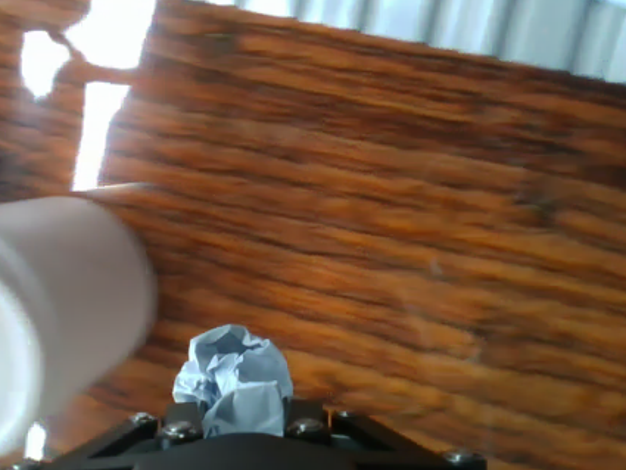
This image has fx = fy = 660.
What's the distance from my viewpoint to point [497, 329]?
roughly 414 mm
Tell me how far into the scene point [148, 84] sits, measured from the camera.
roughly 435 mm
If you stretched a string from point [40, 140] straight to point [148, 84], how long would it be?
roughly 93 mm
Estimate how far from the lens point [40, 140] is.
roughly 458 mm
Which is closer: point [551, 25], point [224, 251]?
point [551, 25]
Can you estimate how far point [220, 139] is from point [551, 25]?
roughly 206 mm
